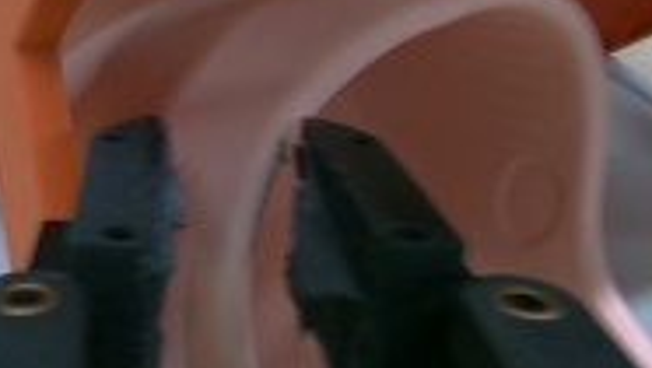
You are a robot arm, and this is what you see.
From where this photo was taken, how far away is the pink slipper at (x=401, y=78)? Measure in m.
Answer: 0.18 m
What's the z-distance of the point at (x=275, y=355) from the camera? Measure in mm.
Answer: 169 mm
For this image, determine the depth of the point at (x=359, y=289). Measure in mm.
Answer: 83 mm
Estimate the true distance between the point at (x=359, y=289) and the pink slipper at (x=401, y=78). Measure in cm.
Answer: 10 cm
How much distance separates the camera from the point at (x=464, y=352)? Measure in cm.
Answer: 7 cm
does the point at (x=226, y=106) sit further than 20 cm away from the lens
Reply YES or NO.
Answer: NO
